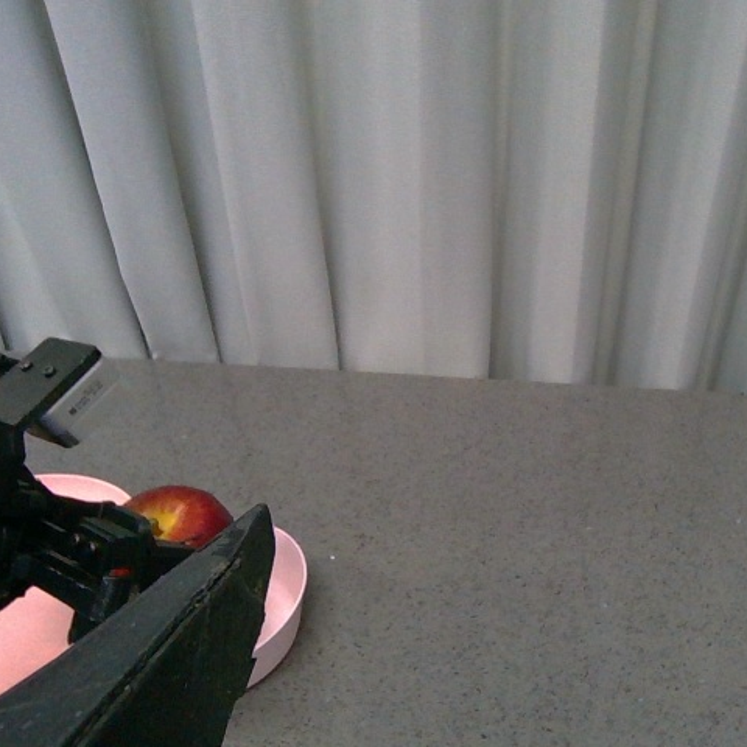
- fingertips to the apple along approach axis (cm): 19.8
- hand lateral shift for the apple (cm; count right as positive): -17.2
